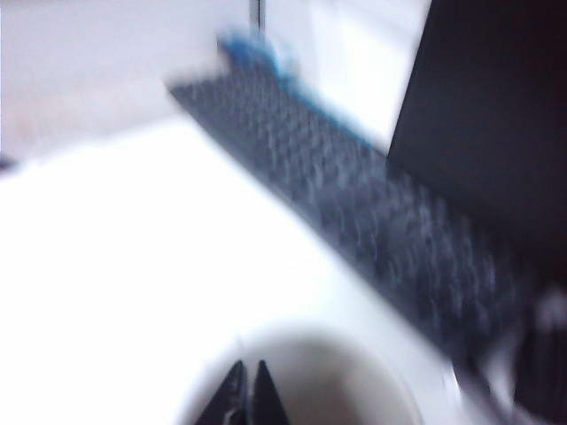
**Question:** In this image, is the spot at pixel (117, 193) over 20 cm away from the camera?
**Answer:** yep

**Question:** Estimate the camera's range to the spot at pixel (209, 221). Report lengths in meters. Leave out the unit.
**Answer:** 0.36

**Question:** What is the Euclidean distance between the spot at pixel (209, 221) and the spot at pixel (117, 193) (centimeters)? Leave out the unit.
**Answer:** 10

